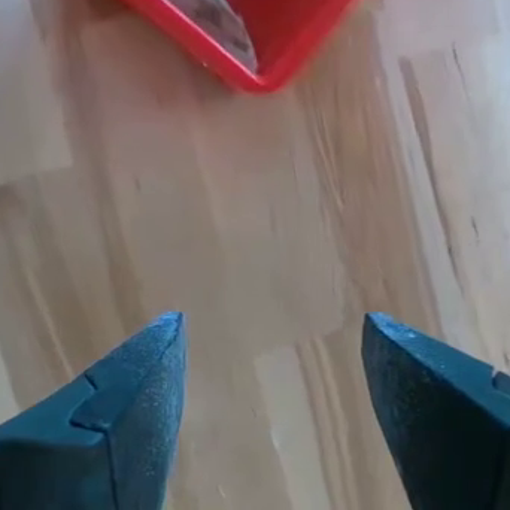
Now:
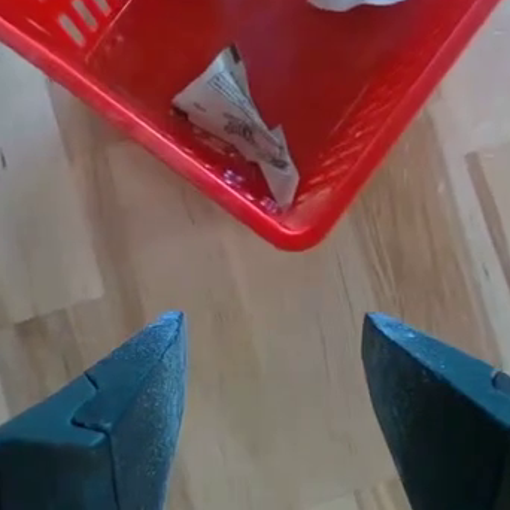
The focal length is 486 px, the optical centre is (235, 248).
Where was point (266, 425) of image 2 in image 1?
[220, 285]
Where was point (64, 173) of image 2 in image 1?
[36, 46]
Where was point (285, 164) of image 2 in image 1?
[247, 47]
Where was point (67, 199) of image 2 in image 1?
[38, 71]
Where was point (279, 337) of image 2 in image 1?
[234, 208]
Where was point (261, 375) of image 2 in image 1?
[217, 241]
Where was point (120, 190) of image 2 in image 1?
[90, 66]
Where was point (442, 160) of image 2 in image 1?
[380, 61]
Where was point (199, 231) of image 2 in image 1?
[164, 110]
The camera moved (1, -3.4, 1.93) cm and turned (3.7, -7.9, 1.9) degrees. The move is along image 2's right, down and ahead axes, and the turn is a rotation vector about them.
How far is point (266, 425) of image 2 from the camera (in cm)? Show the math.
Match in image 1: (220, 285)
Lens distortion: small
Without the rotation = (220, 285) rotated by (-3.7, 7.9, -1.9) degrees = (289, 316)
Parallax in y = 316 - 425 = -109 px
Pixels from centre = 316 - 248 = 68 px
Depth = (focal length * move down - pixels from centre * move ahead) / parallax = (486 * (-3.4) - 68 * 1.93) / (-109) = (-1652.4 - 131.24) / (-109) = -1783.64 / (-109) = 16.4 cm
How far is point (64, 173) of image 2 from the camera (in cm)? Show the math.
Match in image 1: (36, 46)
Lens distortion: small
Without the rotation = (36, 46) rotated by (-3.7, 7.9, -1.9) degrees = (109, 95)
Parallax in y = 95 - 173 = -78 px
Pixels from centre = 95 - 248 = -153 px
Depth = (focal length * move down - pixels from centre * move ahead) / parallax = (486 * (-3.4) - (-153) * 1.93) / (-78) = (-1652.4 - (-295.29)) / (-78) = -1357.11 / (-78) = 17.4 cm
